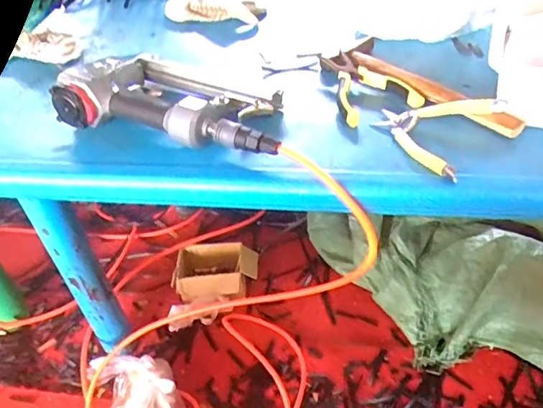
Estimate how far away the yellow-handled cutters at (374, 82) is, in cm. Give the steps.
Edge pixels: (344, 120), (423, 95)
Physical span parallel to the image plane: about 10.7 cm
Span in the image = sqrt((423 - 344)^2 + (120 - 95)^2) = 83 px
Focal length: about 520 px
Depth = focal length * physical span / span in the image = 520 * 10.7 / 83 = 67.0 cm
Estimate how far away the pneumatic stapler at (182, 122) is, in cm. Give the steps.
Edge pixels: (52, 103), (279, 143)
Physical span parallel to the image plane: about 28.0 cm
Span in the image = sqrt((279 - 52)^2 + (143 - 103)^2) = 230 px
Depth = focal length * physical span / span in the image = 520 * 28.0 / 230 = 63.3 cm
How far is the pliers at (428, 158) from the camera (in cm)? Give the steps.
Edge pixels: (373, 123), (455, 183)
Physical span parallel to the image plane: about 11.3 cm
Span in the image = sqrt((455 - 373)^2 + (183 - 123)^2) = 102 px
Depth = focal length * physical span / span in the image = 520 * 11.3 / 102 = 57.6 cm
